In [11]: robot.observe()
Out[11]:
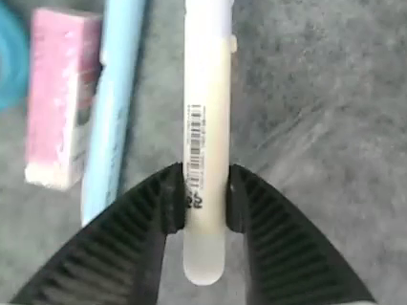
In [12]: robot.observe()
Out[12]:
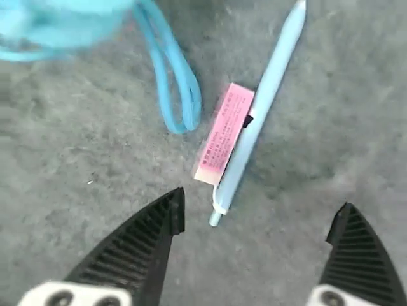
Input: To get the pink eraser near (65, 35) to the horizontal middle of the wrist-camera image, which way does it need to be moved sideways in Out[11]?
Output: right
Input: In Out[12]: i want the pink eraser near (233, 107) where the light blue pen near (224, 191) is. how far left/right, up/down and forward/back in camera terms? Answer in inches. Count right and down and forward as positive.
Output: -0.2, 1.9, 0.5
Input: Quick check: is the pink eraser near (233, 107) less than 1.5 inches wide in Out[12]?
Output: Yes
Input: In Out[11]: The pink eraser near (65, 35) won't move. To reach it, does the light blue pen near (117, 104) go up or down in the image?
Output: up
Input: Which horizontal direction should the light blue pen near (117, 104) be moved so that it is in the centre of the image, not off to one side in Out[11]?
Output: right
